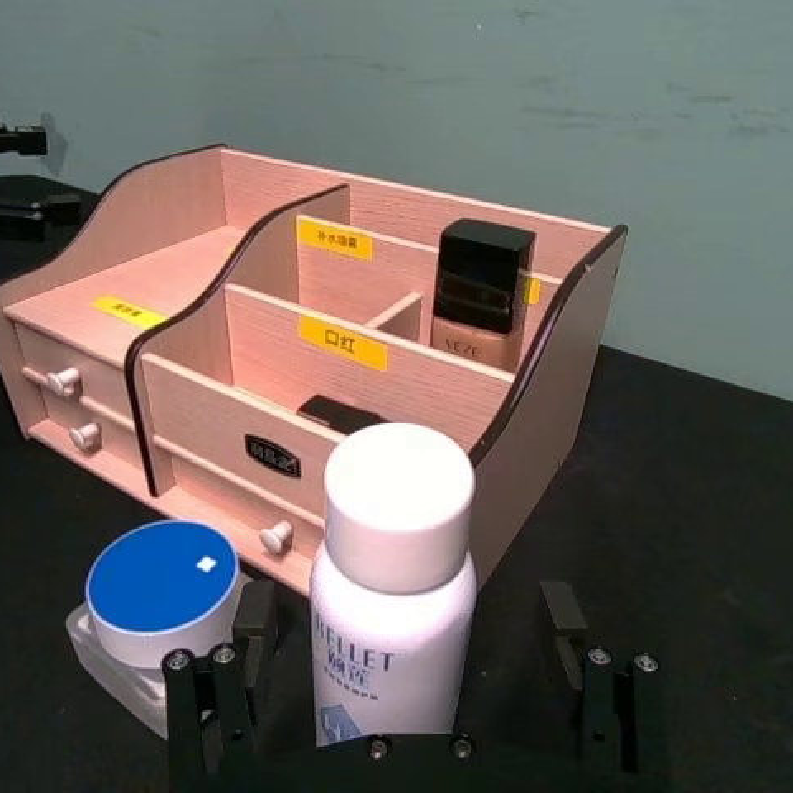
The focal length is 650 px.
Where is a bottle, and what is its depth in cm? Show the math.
Location: (484, 256)
Edge pixels: (434, 288), (525, 298)
Size in the image = √((525 − 434)² + (298 − 288)²) = 92 px
True size ≈ 4.0 cm
Distance from the camera = focal length × true size ÷ size in the image = 650 × 4.0 ÷ 92 = 28.3 cm
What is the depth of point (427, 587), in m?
0.15
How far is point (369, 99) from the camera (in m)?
0.54
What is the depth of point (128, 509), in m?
0.34
